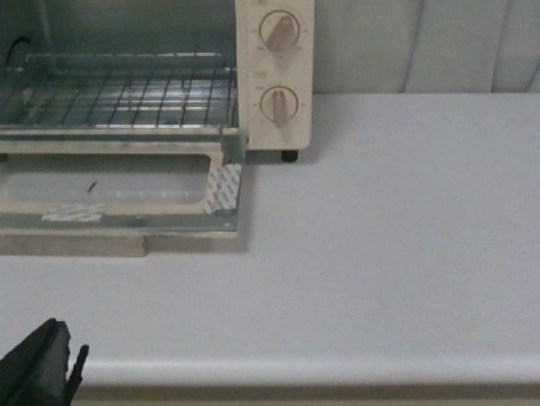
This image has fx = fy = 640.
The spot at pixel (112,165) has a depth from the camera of 629 mm.
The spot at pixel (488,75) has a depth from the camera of 789 mm.
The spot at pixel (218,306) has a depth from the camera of 484 mm.
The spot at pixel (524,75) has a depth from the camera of 809 mm.
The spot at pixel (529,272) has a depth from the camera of 527 mm.
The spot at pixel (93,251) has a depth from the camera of 540 mm.
